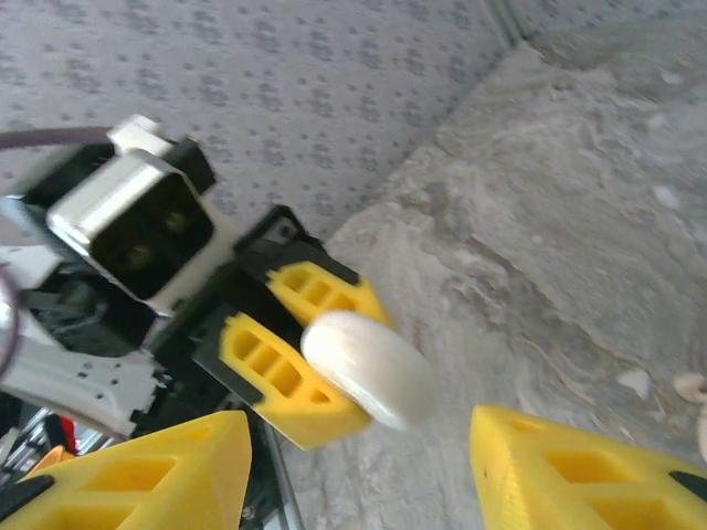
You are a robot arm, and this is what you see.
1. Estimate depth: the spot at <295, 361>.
Estimated at 6.2in.
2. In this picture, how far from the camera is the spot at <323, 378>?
Somewhere near 5.8in.
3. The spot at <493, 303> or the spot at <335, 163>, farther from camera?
The spot at <335, 163> is deeper.
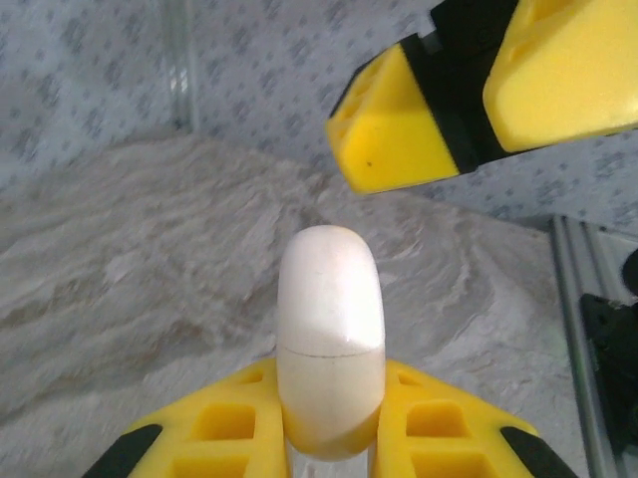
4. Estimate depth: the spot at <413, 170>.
Estimated at 5.6in.
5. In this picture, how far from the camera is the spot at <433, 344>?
Somewhere near 15.3in.
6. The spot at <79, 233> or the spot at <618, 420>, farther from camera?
The spot at <79, 233> is deeper.
